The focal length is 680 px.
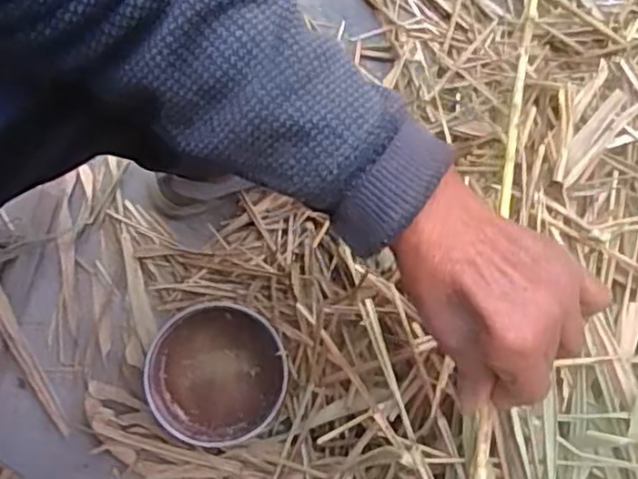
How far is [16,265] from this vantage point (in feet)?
2.84

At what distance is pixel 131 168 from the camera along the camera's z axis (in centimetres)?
89.7

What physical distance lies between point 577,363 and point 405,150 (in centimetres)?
36.2

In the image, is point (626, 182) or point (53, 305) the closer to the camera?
point (626, 182)

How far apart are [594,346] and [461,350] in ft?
1.00

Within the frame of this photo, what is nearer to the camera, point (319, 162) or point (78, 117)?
point (319, 162)

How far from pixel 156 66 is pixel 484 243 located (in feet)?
0.63

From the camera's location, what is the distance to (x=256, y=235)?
877 millimetres

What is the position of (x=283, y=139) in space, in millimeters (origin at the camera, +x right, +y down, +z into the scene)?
(-18, -51, 348)

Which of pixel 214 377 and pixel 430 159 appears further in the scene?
pixel 214 377

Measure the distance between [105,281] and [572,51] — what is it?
679mm

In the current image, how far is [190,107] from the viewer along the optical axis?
1.182 feet

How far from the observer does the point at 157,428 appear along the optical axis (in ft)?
2.66

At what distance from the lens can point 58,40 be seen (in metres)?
0.34

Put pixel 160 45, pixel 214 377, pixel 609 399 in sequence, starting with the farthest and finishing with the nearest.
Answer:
pixel 214 377 > pixel 609 399 > pixel 160 45

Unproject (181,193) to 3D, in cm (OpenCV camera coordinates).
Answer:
(-17.0, -5.7, 83.8)

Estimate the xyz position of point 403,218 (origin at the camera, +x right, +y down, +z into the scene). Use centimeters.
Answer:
(4.3, -1.1, 34.2)

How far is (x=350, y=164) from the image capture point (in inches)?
13.44

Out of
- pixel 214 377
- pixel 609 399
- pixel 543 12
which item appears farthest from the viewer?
pixel 543 12

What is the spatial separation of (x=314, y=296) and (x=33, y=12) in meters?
0.55

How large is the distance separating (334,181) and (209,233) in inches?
21.74

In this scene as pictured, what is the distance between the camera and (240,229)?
878 mm

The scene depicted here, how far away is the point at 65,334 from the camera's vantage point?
33.91 inches
